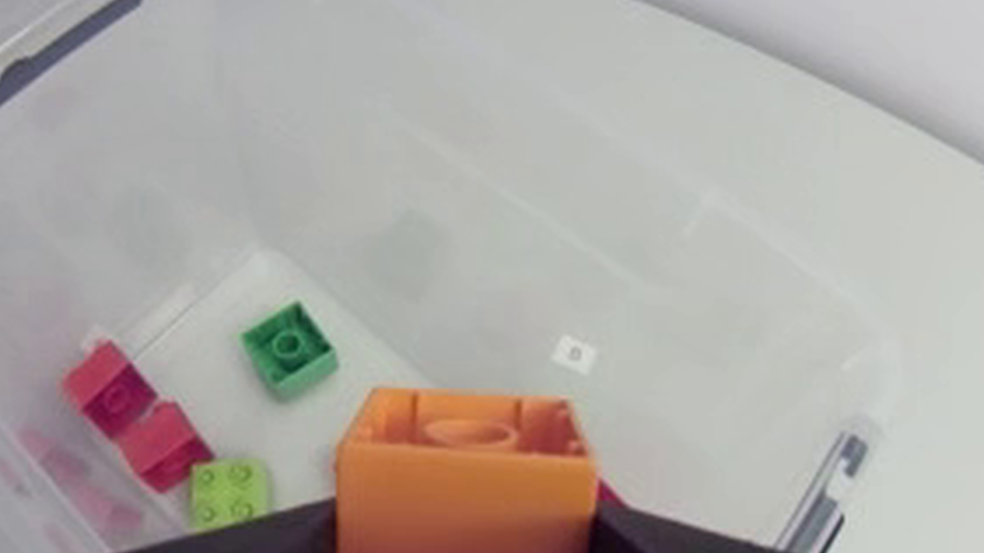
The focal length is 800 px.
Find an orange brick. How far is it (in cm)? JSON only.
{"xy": [467, 488], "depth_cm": 9.1}
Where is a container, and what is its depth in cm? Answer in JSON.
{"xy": [15, 68], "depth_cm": 23.2}
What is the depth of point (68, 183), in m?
0.276
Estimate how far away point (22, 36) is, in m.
0.229
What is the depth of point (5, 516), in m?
0.152
